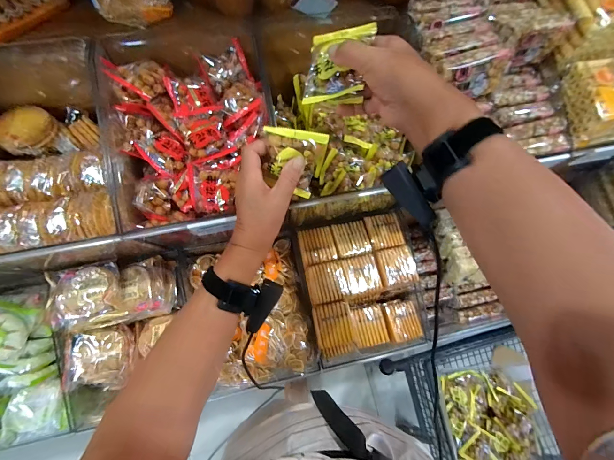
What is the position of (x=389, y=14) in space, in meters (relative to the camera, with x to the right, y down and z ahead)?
(0.141, -0.367, 0.478)

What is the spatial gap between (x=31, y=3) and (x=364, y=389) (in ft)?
4.839

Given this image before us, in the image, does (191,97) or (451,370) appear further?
(451,370)

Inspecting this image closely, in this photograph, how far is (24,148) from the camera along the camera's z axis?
45.6 centimetres

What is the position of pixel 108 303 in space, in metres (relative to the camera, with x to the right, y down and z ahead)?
(-0.359, 0.134, 0.509)

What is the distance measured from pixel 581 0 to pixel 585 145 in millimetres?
224

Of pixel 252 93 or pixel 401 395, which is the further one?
pixel 401 395

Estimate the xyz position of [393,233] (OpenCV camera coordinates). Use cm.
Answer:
(18.5, 0.8, 60.3)

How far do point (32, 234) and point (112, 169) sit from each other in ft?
0.502

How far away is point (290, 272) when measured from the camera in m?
0.629

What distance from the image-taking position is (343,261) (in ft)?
1.942

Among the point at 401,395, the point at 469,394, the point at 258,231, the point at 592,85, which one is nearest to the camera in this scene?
the point at 258,231

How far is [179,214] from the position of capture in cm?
43.8

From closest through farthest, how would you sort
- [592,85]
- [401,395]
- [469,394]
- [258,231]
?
1. [258,231]
2. [592,85]
3. [469,394]
4. [401,395]

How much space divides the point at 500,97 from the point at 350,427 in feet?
1.801

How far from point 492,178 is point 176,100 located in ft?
1.482

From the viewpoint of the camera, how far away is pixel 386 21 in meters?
0.483

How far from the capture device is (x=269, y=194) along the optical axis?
34.3 cm

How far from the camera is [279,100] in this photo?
1.896 ft

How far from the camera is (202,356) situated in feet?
1.049

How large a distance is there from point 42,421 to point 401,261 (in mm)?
747

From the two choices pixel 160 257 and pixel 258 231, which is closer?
pixel 258 231

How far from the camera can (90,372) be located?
51.3 centimetres
